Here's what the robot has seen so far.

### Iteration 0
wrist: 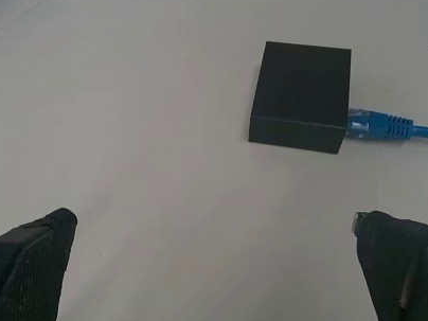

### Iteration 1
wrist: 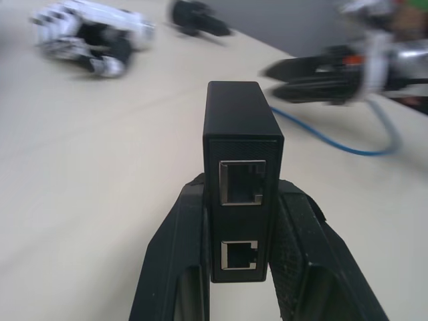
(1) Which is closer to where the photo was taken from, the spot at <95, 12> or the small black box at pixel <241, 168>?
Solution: The small black box at pixel <241, 168>.
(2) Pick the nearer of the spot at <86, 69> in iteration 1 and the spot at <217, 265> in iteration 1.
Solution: The spot at <217, 265> in iteration 1.
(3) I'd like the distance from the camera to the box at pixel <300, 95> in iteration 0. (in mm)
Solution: About 204 millimetres.
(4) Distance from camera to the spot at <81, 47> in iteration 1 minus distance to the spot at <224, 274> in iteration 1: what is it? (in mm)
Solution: About 221 millimetres.
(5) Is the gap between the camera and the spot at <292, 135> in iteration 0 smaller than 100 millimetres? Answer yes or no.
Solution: No.
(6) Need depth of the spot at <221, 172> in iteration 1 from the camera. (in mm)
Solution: About 72 millimetres.
